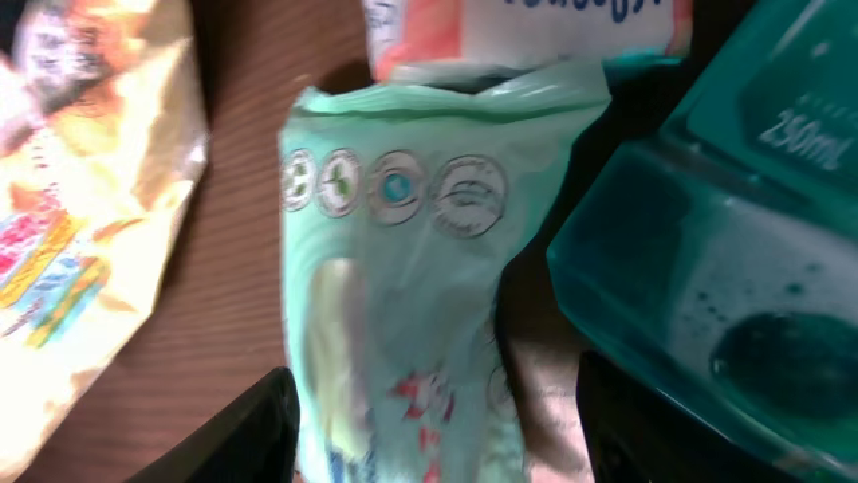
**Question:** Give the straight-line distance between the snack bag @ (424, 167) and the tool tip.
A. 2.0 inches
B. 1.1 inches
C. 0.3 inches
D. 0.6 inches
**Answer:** A

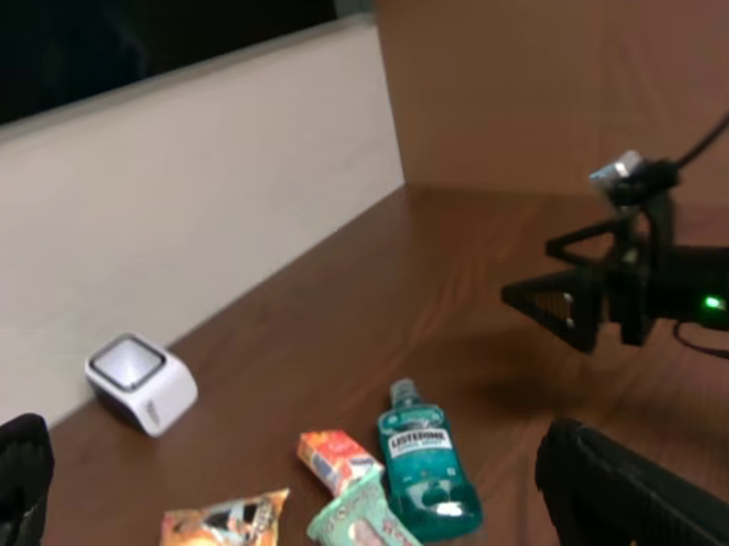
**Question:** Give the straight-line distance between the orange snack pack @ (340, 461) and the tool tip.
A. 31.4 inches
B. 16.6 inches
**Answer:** B

